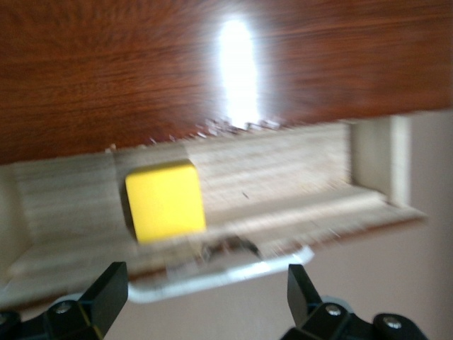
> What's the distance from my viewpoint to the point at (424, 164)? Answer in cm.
43.0 centimetres
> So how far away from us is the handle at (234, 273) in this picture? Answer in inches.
7.5 inches
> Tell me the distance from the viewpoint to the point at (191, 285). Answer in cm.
18.8 centimetres
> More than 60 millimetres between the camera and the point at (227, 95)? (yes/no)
yes
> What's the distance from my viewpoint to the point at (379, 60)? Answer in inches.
6.8 inches
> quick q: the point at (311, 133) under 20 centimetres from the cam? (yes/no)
no
